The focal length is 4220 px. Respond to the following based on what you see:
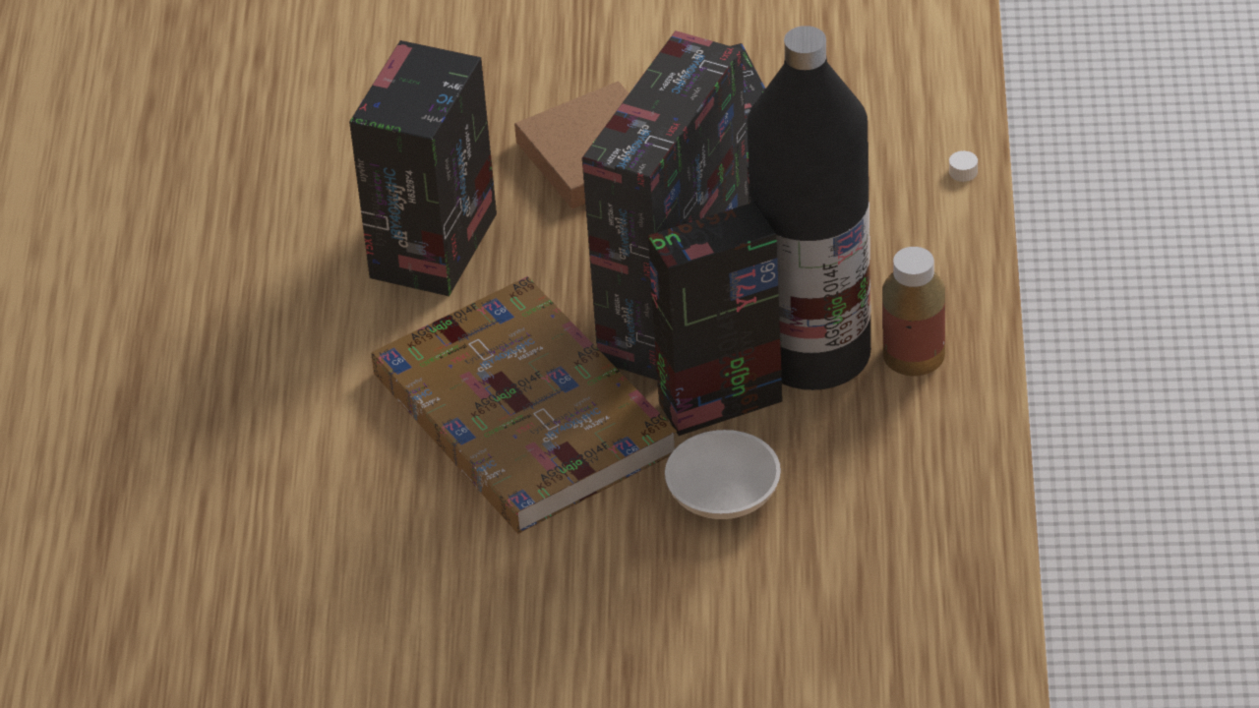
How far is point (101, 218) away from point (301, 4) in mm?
296

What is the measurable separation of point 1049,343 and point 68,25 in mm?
1399

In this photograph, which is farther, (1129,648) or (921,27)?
(1129,648)

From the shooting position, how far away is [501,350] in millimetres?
3214

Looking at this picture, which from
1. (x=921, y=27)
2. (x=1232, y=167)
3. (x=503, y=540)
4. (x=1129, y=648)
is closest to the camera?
(x=503, y=540)

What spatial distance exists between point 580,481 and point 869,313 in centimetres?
26.0

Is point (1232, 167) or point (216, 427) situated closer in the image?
point (216, 427)

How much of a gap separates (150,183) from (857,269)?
622mm

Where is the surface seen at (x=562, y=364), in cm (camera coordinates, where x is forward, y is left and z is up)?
(320.0, 5.1, -0.8)

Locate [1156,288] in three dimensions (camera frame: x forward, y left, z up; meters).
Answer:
(4.618, -0.576, 0.072)

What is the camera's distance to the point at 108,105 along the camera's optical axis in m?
3.475

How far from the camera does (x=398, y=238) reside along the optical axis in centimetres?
326.6

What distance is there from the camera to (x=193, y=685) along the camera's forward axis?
3.019 meters

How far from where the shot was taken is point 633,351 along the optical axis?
126.14 inches

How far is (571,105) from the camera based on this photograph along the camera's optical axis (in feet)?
11.195

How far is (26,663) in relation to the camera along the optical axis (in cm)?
304.3

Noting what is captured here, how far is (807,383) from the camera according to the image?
3195mm
